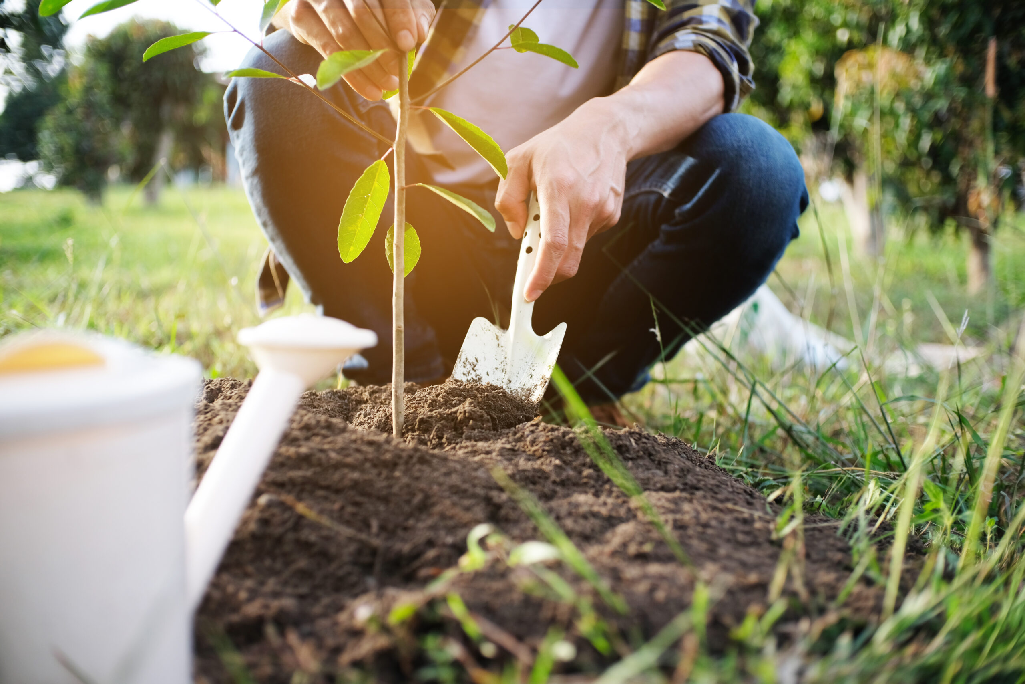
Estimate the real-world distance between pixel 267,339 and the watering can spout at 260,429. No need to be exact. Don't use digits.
Two inches

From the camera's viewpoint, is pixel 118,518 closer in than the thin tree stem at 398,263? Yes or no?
Yes

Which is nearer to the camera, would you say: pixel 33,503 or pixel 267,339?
Pixel 33,503

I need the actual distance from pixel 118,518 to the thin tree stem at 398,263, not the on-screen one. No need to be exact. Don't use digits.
Eleven inches

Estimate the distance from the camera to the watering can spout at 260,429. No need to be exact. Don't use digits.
Eighteen inches

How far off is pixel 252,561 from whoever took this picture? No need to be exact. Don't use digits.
Eighteen inches

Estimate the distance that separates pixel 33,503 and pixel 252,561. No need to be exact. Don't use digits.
Six inches

